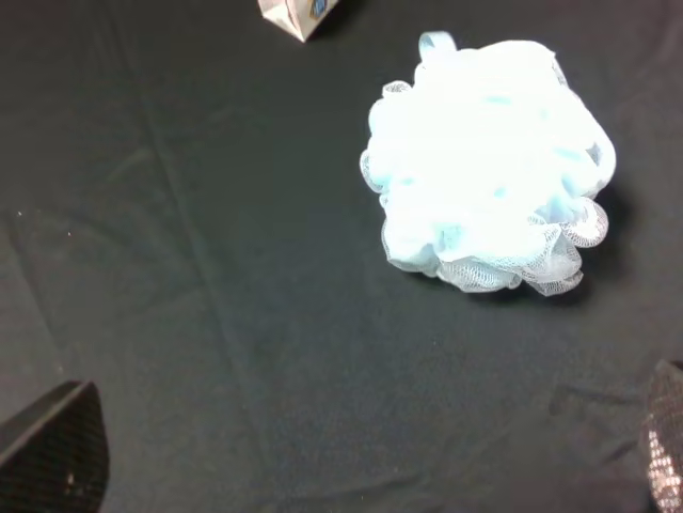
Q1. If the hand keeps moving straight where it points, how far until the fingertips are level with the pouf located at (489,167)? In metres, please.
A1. Looks like 0.219 m.

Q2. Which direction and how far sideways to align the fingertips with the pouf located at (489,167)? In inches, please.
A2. It's 2.7 in to the right.

